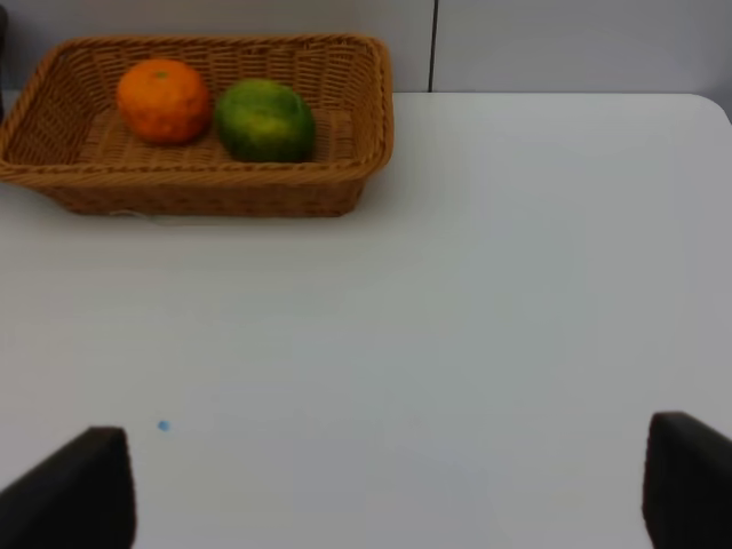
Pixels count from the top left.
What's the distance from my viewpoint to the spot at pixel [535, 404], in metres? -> 0.428 m.
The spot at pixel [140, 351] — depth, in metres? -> 0.461 m.
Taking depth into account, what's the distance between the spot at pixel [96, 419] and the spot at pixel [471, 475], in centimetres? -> 23.0 cm.
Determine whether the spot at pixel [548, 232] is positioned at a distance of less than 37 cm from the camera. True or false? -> False.
